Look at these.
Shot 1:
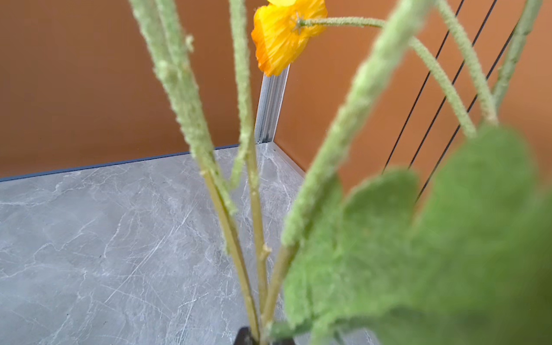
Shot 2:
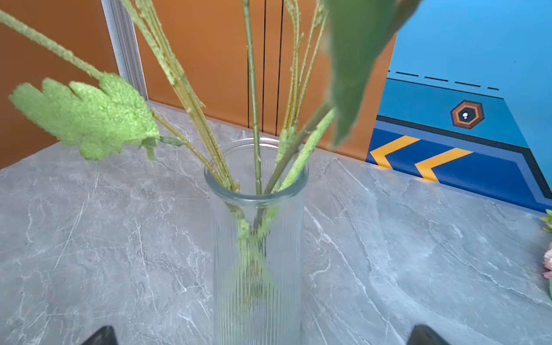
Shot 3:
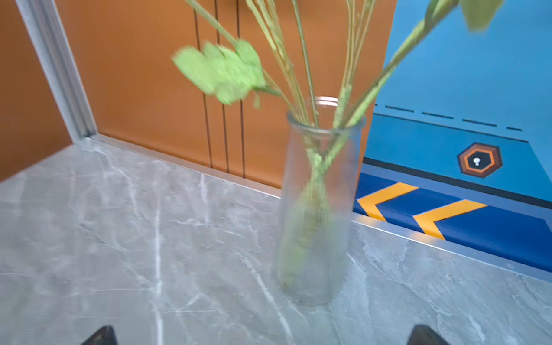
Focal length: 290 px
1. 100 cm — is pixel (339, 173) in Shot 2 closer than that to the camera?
yes
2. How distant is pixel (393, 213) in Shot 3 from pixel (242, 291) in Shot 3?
26.1 cm
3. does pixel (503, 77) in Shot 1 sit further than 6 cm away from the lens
yes
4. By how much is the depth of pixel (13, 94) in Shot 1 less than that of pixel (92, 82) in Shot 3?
13.1 cm
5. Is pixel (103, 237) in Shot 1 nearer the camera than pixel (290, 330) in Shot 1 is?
no
